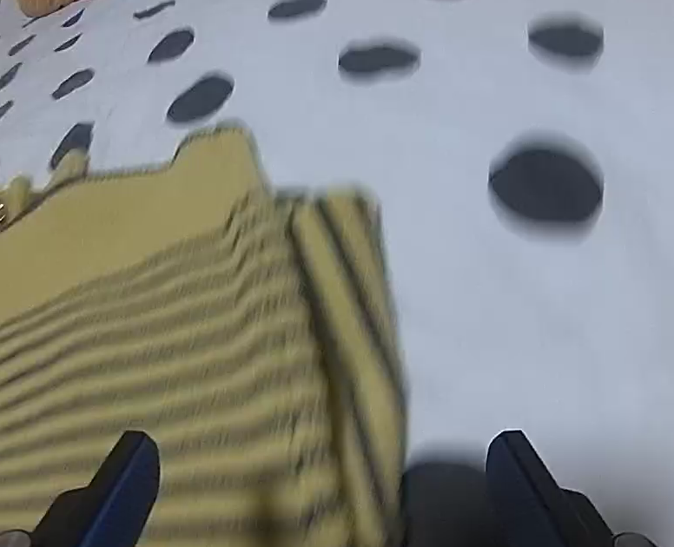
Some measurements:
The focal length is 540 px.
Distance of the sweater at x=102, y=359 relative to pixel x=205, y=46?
Looks like 0.356 meters.
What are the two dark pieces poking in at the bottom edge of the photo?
The gripper's fingers
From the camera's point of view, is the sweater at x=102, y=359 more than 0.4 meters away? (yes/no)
no
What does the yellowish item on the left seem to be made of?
Soft fabric
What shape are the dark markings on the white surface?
They are round spots.
